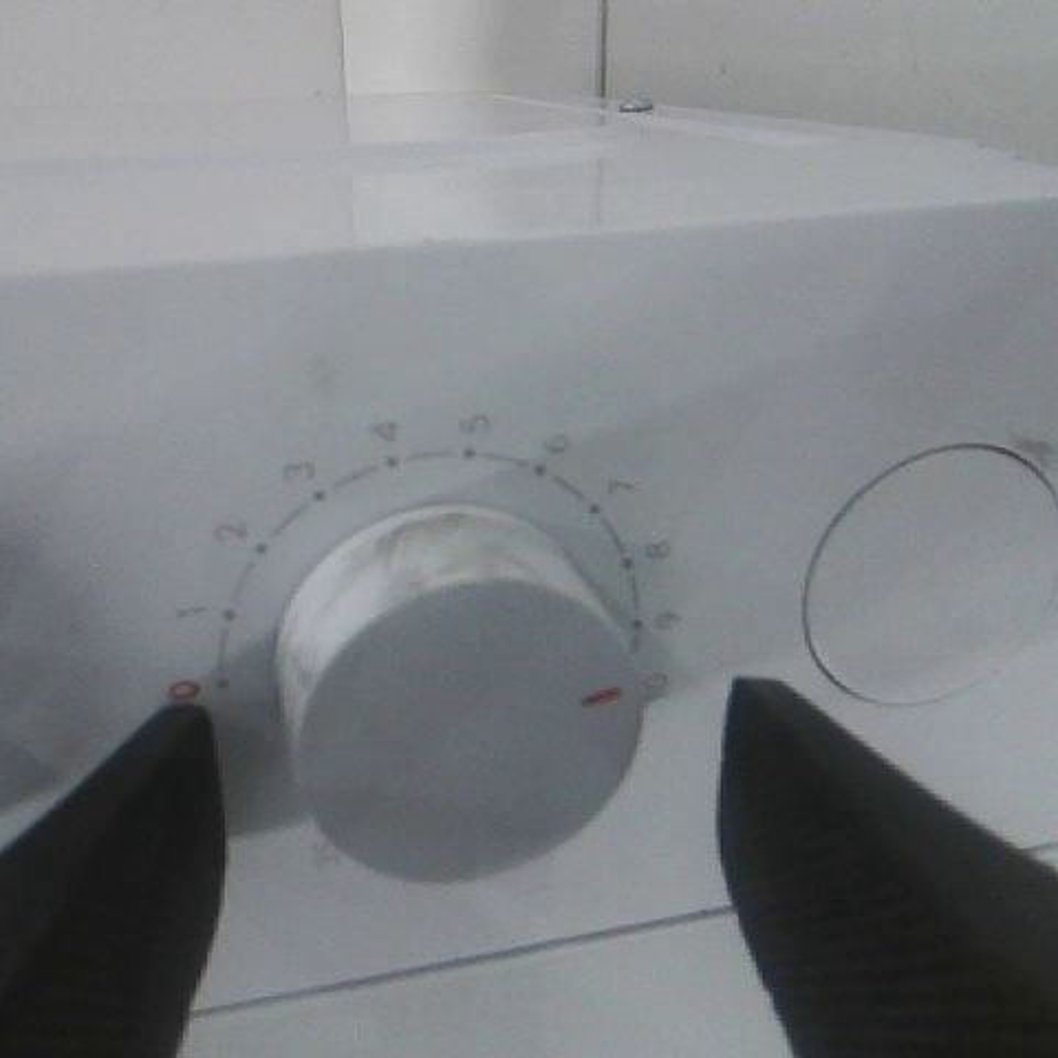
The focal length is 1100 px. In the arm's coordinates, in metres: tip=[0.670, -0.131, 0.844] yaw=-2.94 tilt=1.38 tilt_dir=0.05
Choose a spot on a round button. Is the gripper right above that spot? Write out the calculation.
Round button: pixel (937, 574)
Where the gripper would land: (444, 774)
Gap right in the picture ≈ -0.004 m
Gap up in the picture ≈ 0.018 m
Picture right, in the arm's axes = (cos(yaw), sin(yaw)) = (cos(-2.94), sin(-2.94)) = (-0.980, -0.200)
Picture up, in the arm's axes = (-sin(yaw), cos(yaw)) = (0.200, -0.980)
Move = gap right × picture right + gap up × picture up = -0.004 × (-0.980, -0.200) + 0.018 × (0.200, -0.980) = (0.008, -0.017) m
Target = tip + move = (0.670, -0.131) + (0.008, -0.017) = (0.678, -0.148) m
Distance to move = √(0.008² + (-0.017)²) = 0.019 m
Lined up (within 0.02 m)? 0.019 < 0.02, so yes
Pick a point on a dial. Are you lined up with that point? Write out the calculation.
Dial: pixel (452, 704)
Where the gripper would land: (444, 774)
Gap right in the picture ≈ 0.008 m
Gap up in the picture ≈ 0.012 m
Picture right, in the arm's axes = (cos(yaw), sin(yaw)) = (cos(-2.94), sin(-2.94)) = (-0.980, -0.200)
Picture up, in the arm's axes = (-sin(yaw), cos(yaw)) = (0.200, -0.980)
Move = gap right × picture right + gap up × picture up = 0.008 × (-0.980, -0.200) + 0.012 × (0.200, -0.980) = (-0.005, -0.013) m
Target = tip + move = (0.670, -0.131) + (-0.005, -0.013) = (0.665, -0.144) m
Distance to move = √((-0.005)² + (-0.013)²) = 0.014 m
Lined up (within 0.02 m)? 0.014 < 0.02, so yes
